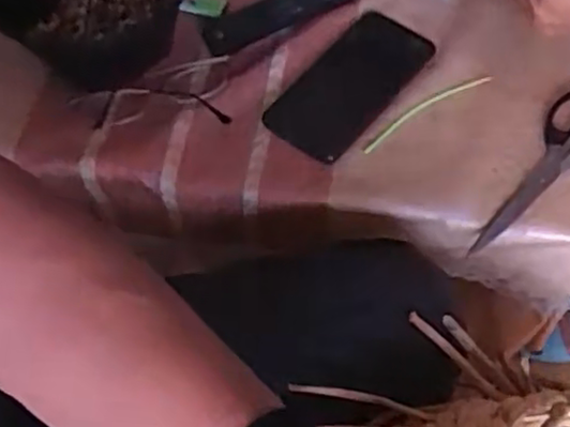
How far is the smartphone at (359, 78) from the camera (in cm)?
64.5
